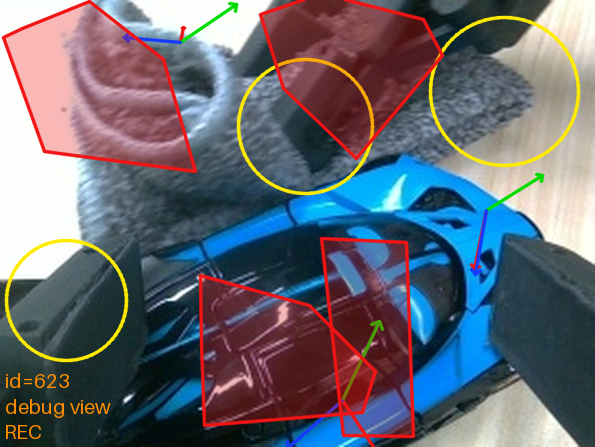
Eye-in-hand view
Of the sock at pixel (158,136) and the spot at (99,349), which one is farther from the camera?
the sock at pixel (158,136)
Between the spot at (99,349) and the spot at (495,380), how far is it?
75 millimetres
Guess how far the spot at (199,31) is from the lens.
214 millimetres
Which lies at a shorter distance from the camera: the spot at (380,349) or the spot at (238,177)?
the spot at (380,349)
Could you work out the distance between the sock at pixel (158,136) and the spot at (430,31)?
68 millimetres
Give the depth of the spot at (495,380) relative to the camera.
96 millimetres
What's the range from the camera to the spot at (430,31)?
111 millimetres
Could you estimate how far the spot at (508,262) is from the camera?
87 millimetres
